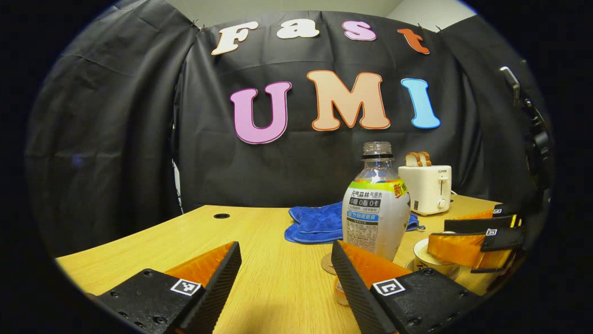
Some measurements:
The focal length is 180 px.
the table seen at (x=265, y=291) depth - 18.0 centimetres
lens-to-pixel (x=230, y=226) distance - 44.5 centimetres
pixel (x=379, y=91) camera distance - 70.6 centimetres
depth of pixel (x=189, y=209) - 68.1 centimetres
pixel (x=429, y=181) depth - 42.8 centimetres
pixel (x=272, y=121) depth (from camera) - 71.9 centimetres
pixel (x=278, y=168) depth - 72.0 centimetres
